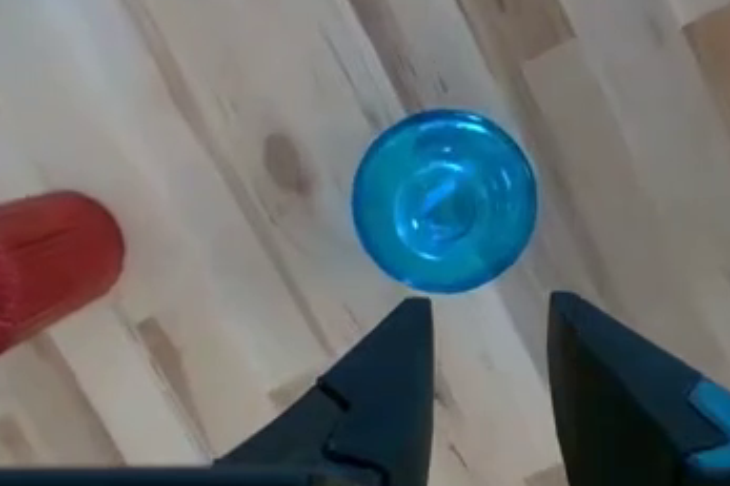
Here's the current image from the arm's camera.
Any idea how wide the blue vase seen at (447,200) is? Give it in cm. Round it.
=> Approximately 7 cm.
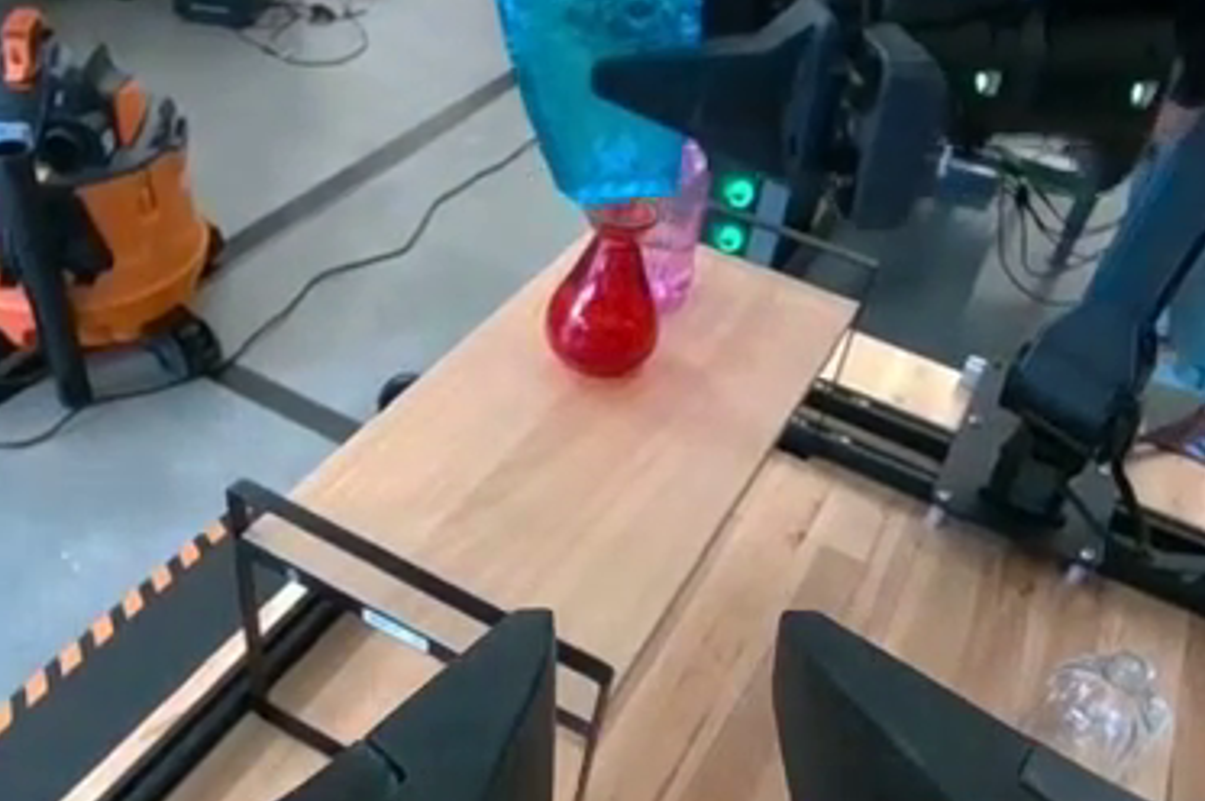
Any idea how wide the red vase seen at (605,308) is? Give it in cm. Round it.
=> Approximately 6 cm.
